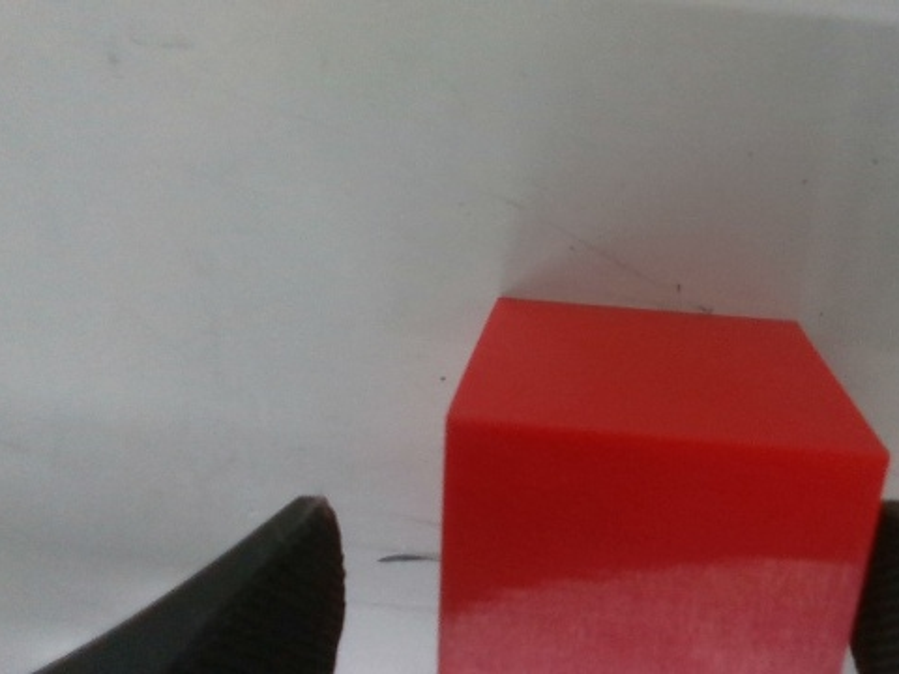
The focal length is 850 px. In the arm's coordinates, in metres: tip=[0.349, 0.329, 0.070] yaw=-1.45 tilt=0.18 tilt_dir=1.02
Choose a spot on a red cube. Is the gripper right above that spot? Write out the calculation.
Red cube: pixel (660, 467)
Where the gripper would land: (597, 561)
Offset right in the image ≈ 0.008 m
Offset up in the image ≈ 0.019 m
Image right, in the arm's axes = (cos(yaw), sin(yaw)) = (cos(-1.45), sin(-1.45)) = (0.121, -0.993)
Image up, in the arm's axes = (-sin(yaw), cos(yaw)) = (0.993, 0.121)
Move = offset right · image right + offset up · image up = 0.008 · (0.121, -0.993) + 0.019 · (0.993, 0.121) = (0.020, -0.006) m
Target = tip + move = (0.349, 0.329) + (0.020, -0.006) = (0.369, 0.323) m
Distance to move = √(0.020² + (-0.006)²) = 0.021 m
Lined up (within 0.02 m)? 0.021 ≥ 0.02, so no
